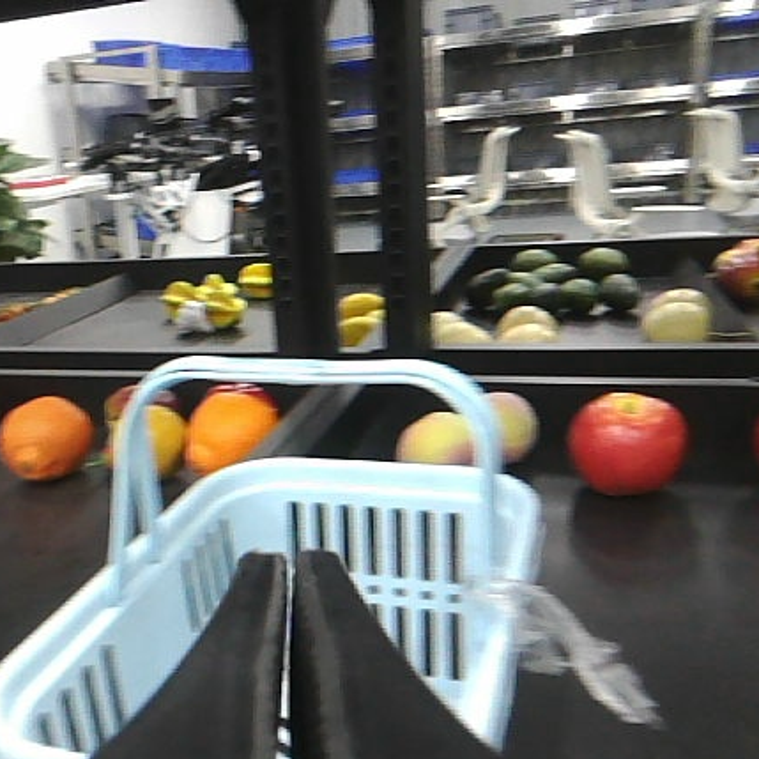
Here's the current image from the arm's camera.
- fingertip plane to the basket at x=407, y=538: 0.356m.
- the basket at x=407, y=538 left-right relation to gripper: Right.
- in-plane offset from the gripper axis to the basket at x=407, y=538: Right 0.076m / down 0.196m.
